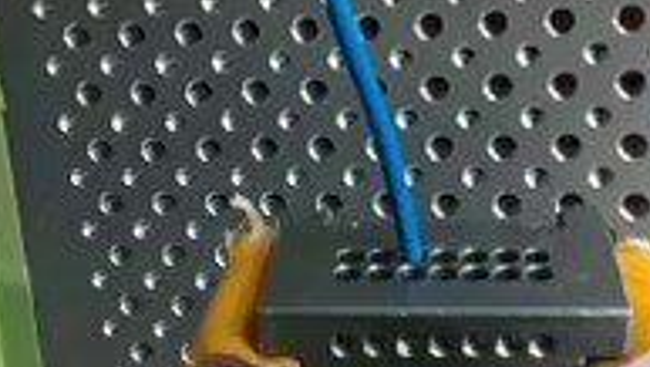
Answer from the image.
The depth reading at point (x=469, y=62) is three hundred seven millimetres.
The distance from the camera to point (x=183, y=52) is three hundred thirty-six millimetres.
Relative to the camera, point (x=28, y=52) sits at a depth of three hundred fifty-four millimetres.
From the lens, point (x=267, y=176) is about three hundred forty-four millimetres away.
